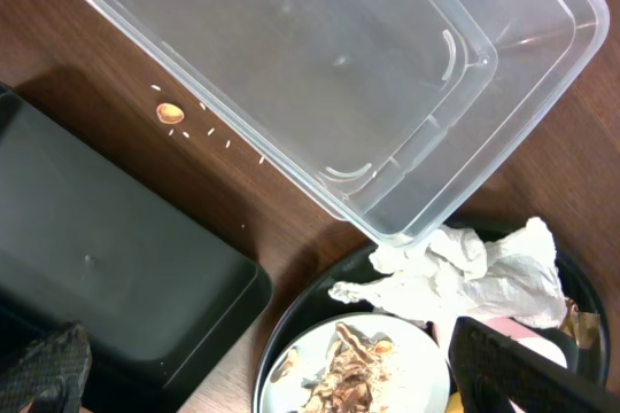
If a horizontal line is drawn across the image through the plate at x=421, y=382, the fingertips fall above it.
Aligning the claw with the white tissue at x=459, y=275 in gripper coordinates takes 6.3in to the right and 4.7in down.
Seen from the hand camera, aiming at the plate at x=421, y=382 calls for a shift down.
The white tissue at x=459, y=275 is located 10.8in from the end effector's fingertips.
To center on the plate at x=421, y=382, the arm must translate right.
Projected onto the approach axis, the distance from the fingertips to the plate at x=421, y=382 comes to 7.2in.
